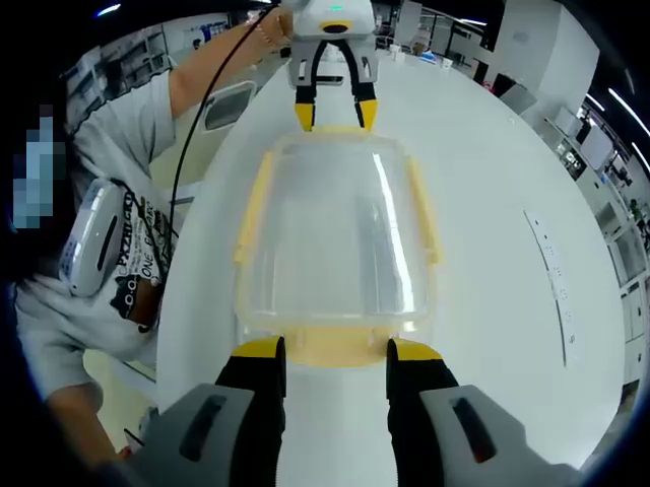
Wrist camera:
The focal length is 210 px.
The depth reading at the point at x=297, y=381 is 16.5cm.
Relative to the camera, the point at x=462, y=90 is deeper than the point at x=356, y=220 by 38.3cm.
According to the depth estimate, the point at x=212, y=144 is 75.8cm from the camera.
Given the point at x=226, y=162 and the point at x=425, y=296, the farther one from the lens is the point at x=226, y=162.
